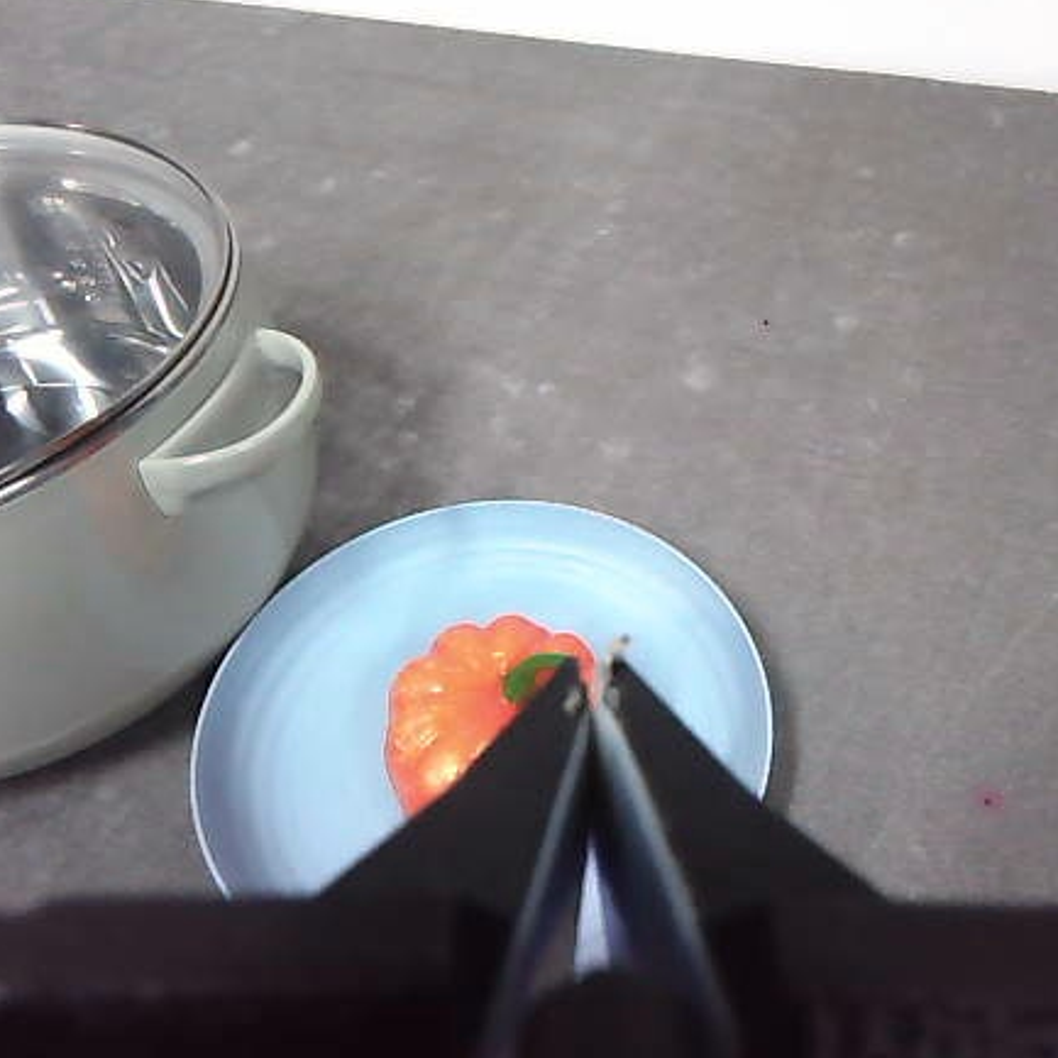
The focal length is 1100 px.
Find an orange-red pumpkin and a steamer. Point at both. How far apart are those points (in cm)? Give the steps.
Orange-red pumpkin: at (455, 704), depth ≈ 34.6 cm
Steamer: at (10, 602), depth ≈ 32.7 cm
Gap across the image ≈ 13.3 cm
Depth gap = 34.6 − 32.7 = 1.9 cm
Straight-line distance = √(gap across the image² + depth gap²) = √(13.3² + 1.9²) = 13.4 cm
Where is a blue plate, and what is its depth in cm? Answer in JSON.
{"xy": [318, 695], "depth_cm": 41.5}
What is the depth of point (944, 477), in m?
0.49
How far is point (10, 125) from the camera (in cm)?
44.1
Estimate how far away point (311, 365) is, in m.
0.37
